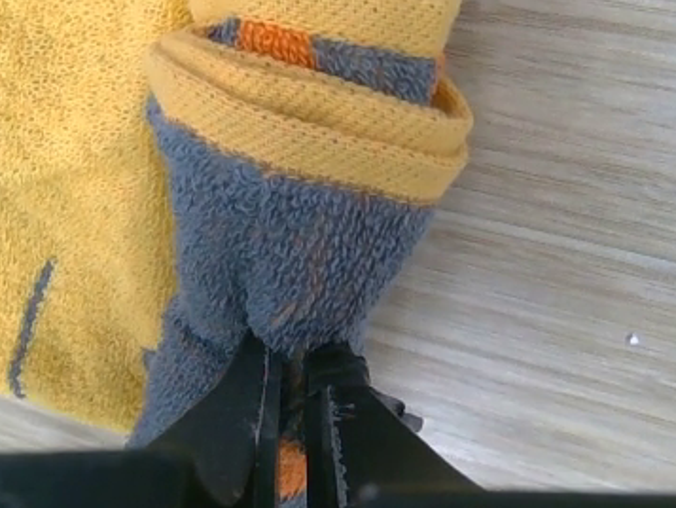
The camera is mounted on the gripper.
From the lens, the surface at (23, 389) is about 19 centimeters away.
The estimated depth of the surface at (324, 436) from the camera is 9 centimeters.
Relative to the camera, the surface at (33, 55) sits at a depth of 16 centimeters.
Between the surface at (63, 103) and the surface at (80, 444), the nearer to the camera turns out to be the surface at (63, 103).
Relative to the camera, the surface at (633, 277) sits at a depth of 16 centimeters.
